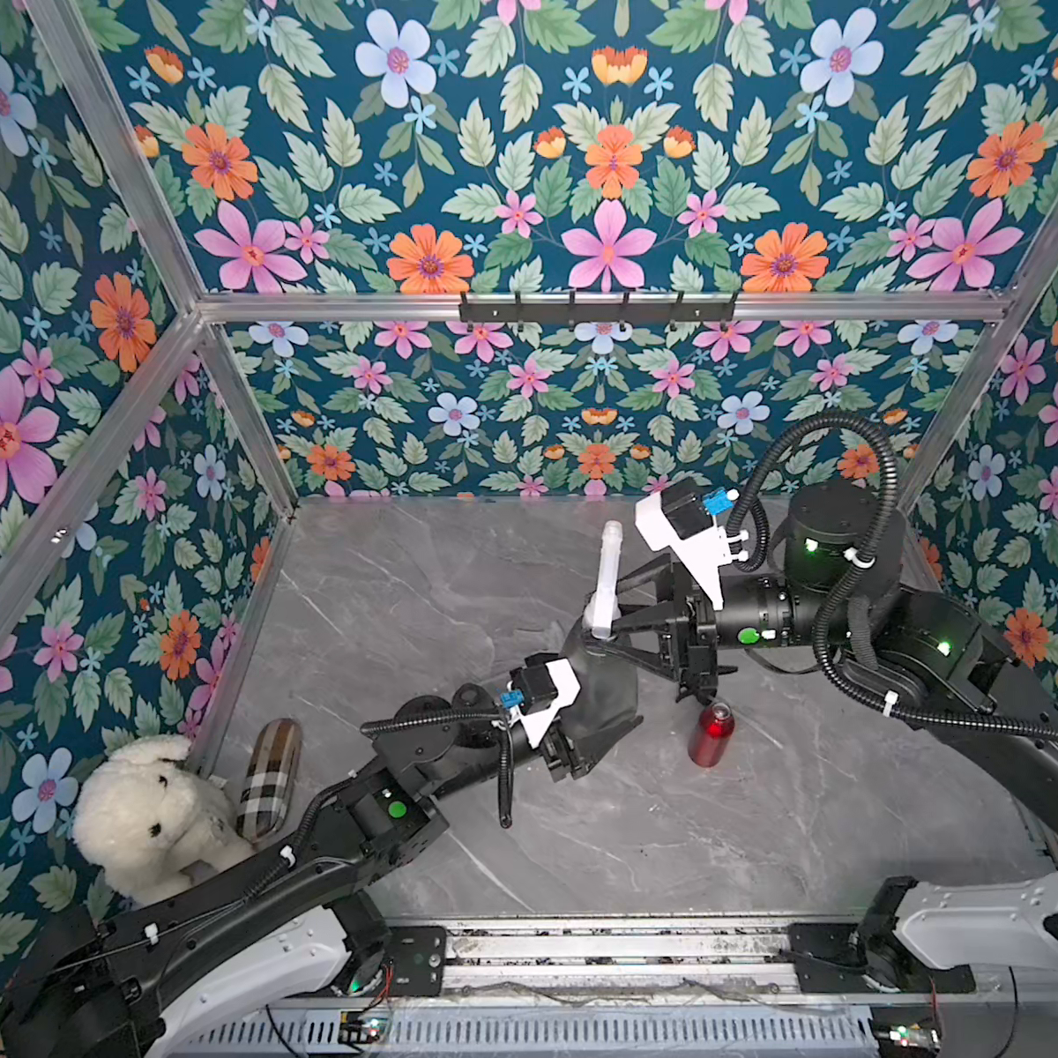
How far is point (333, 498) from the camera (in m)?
1.270
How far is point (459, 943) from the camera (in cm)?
77.0
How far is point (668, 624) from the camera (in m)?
0.458
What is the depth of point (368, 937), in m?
0.651
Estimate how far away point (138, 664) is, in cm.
86.6
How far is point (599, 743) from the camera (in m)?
0.578
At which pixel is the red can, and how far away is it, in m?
(708, 742), 0.873 m
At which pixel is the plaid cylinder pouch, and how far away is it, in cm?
(269, 775), 86.7 cm
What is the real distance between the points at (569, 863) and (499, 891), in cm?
9.4
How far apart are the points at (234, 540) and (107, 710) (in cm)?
37.2
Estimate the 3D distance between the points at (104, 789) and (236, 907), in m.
0.328
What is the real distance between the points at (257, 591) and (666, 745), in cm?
76.9
